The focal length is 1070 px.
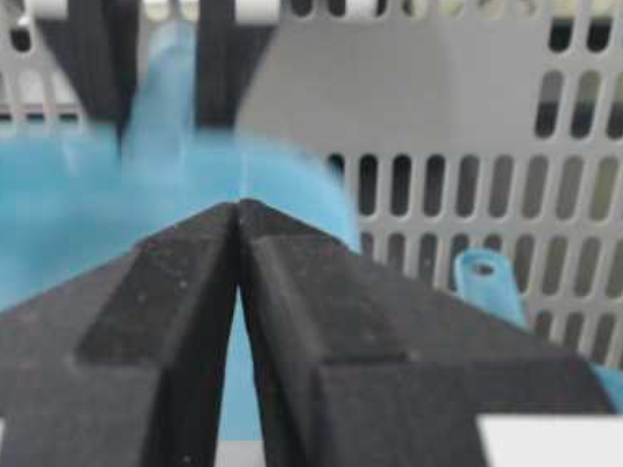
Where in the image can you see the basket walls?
(523, 112)

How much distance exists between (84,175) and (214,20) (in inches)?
2.41

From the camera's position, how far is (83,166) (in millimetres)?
316

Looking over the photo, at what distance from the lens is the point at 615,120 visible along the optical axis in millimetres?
394

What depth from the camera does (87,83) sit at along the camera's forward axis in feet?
1.013

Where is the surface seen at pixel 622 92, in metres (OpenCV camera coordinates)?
(0.110, -0.050, 0.390)

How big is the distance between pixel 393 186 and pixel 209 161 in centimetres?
13.6

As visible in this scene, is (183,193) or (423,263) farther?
(423,263)

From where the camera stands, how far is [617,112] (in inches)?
15.48

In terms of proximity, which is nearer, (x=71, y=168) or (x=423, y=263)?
(x=71, y=168)

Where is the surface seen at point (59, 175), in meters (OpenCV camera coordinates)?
(-0.076, -0.018, 0.317)

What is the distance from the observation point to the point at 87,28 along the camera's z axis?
0.975ft

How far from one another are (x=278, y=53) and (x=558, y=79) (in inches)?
4.21

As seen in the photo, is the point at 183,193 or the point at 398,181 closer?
the point at 183,193

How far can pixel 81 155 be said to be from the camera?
0.316 meters

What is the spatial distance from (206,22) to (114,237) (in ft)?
0.222

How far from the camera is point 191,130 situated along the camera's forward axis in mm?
320

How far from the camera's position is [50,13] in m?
0.293
